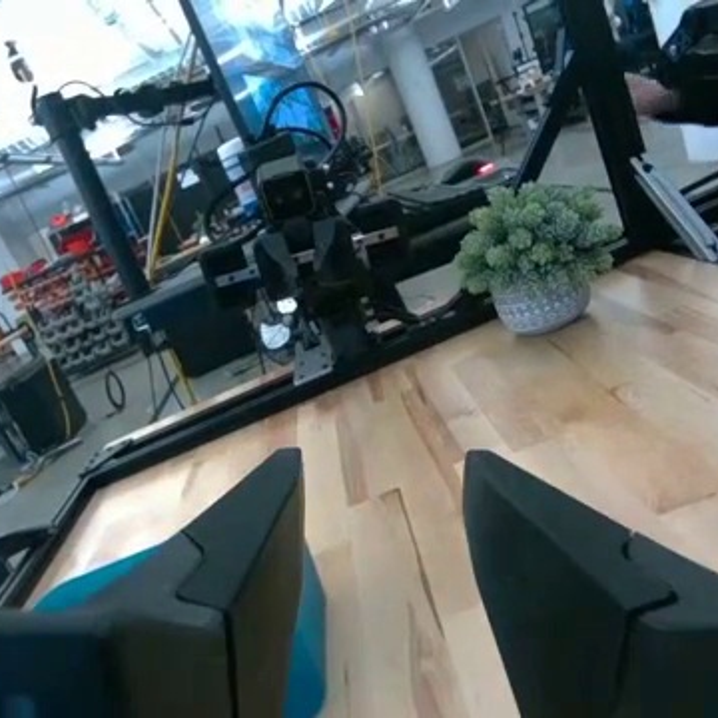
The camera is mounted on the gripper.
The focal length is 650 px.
How far to the left or right of where the gripper is pointing is the blue bin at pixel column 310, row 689 in mm? No need to be exact.
18mm left
How far forward, along the gripper's axis, is the blue bin from the tips of the jaws?
A) 24mm B) 53mm C) 115mm
C)
In the gripper's own coordinates, how far up or down is the blue bin from its approach axis?
A) 170mm down B) 170mm up
A)
